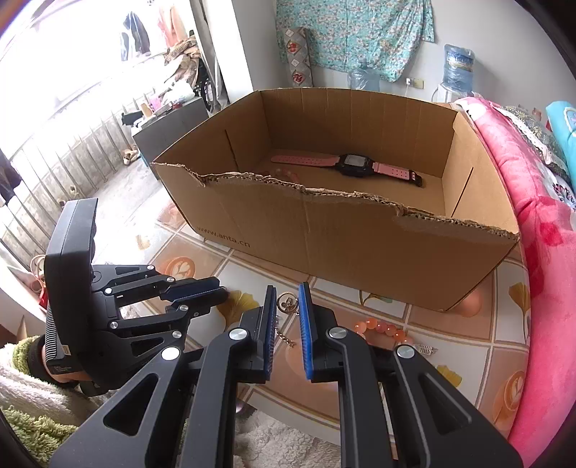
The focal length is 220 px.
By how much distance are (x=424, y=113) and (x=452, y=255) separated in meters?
0.219

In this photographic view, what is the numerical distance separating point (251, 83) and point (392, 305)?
1.829 metres

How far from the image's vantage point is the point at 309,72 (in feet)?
5.034

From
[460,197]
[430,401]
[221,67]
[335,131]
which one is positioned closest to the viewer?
[430,401]

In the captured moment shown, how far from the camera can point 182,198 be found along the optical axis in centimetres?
20.4

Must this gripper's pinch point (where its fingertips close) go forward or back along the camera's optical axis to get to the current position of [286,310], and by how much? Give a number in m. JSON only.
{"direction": "forward", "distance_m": 0.064}

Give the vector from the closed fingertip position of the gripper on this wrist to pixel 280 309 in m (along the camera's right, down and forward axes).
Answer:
(-0.006, 0.028, 0.065)

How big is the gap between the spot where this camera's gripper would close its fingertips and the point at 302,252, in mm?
61

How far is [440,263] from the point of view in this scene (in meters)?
0.118

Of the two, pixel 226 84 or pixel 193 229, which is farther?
pixel 226 84

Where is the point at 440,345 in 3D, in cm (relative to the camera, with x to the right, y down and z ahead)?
(13.5, 9.3, 14.2)

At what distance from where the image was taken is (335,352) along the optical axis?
0.240 feet

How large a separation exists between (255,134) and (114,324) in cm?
31.4

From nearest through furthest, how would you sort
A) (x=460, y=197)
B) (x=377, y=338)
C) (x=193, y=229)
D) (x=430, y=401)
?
(x=430, y=401), (x=377, y=338), (x=460, y=197), (x=193, y=229)

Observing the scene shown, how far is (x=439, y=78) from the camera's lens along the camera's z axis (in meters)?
1.126

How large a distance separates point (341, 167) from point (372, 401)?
0.290m

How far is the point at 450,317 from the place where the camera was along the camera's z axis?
6.02 inches

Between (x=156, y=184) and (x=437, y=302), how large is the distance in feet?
5.483

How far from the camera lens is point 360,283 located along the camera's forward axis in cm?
18.1

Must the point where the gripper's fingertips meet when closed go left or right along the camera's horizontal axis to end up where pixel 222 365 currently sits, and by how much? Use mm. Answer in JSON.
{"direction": "left", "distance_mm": 22}

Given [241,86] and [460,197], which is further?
[241,86]

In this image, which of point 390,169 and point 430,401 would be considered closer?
point 430,401

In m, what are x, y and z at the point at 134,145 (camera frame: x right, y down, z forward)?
(-1.688, -1.031, 1.893)

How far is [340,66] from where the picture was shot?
148.2 cm

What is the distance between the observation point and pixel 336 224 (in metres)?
0.136

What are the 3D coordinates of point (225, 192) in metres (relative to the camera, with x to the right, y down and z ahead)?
(-0.046, -0.034, 0.161)

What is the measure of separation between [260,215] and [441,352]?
19.5cm
